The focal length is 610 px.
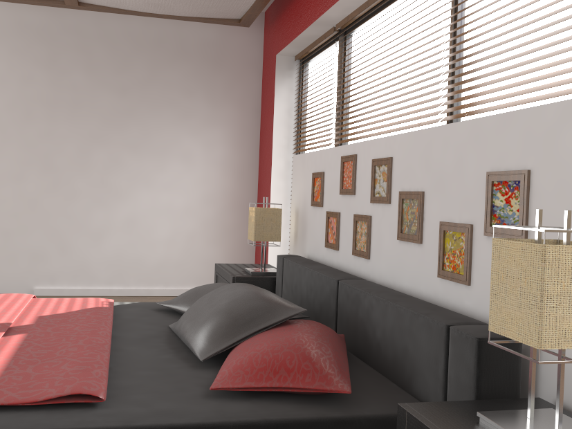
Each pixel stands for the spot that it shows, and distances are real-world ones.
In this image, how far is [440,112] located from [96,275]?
3479 mm

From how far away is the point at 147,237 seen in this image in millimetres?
5364

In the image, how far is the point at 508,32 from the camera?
2.32 m

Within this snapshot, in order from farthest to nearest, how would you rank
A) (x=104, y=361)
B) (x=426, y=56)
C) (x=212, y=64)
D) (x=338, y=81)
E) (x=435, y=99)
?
(x=212, y=64) → (x=338, y=81) → (x=426, y=56) → (x=435, y=99) → (x=104, y=361)

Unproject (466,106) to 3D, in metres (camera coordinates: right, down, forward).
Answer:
(0.75, -0.45, 2.58)

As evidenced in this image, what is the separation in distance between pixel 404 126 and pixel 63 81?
325 cm

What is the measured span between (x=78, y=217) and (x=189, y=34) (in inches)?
73.9

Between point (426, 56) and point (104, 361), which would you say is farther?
point (426, 56)

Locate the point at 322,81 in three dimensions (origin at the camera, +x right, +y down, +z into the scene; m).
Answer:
(0.28, -1.01, 4.65)

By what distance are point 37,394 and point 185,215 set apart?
3.78 m

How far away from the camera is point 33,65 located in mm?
5060

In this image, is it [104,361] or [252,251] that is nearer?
[104,361]

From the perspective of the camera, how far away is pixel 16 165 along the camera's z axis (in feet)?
16.6

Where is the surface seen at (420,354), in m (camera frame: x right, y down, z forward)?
(0.42, 0.44, 1.96)

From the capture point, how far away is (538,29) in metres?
2.16

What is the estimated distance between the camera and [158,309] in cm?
317

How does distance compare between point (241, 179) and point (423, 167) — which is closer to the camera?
point (423, 167)

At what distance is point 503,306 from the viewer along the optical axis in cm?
137

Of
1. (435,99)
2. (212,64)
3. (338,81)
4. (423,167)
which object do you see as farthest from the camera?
(212,64)

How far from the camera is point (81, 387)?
1724 mm

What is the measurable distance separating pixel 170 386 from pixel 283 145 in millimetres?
3420

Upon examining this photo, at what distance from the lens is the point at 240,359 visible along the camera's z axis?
6.40 feet

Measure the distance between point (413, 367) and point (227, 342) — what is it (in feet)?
2.10
